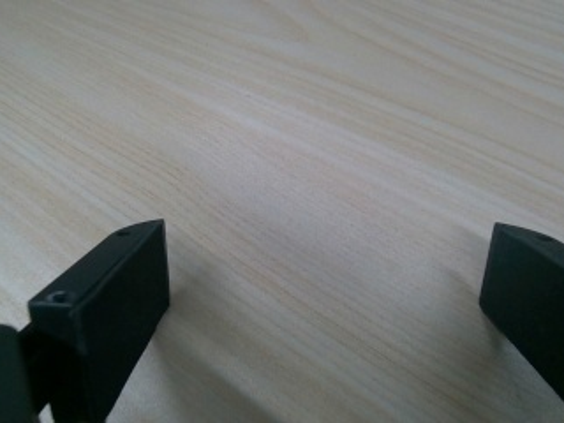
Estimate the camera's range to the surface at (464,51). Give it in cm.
15.2 cm
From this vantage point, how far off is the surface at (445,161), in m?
0.128 m
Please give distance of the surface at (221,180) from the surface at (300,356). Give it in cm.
5.9 cm
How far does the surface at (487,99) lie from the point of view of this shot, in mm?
140 mm
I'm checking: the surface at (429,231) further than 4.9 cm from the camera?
yes
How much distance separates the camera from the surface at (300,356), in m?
0.100 m
